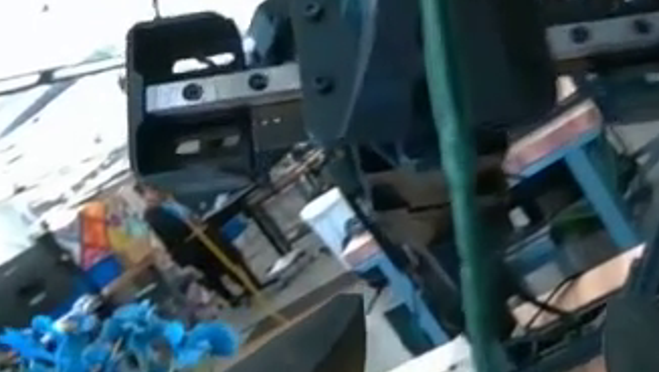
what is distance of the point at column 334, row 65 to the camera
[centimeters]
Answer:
Seen from the camera, the point at column 334, row 65 lies at a depth of 19.8 centimeters.
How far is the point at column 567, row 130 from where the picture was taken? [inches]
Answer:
The point at column 567, row 130 sits 66.7 inches from the camera.
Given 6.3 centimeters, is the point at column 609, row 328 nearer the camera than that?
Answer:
nope
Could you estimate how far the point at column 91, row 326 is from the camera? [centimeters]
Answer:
The depth of the point at column 91, row 326 is 44.6 centimeters.
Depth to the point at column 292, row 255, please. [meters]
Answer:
The z-distance from the camera to the point at column 292, row 255 is 5.445 meters.
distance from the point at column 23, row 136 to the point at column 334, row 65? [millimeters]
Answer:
Going straight from the point at column 23, row 136 to the point at column 334, row 65 covers 4777 millimeters.
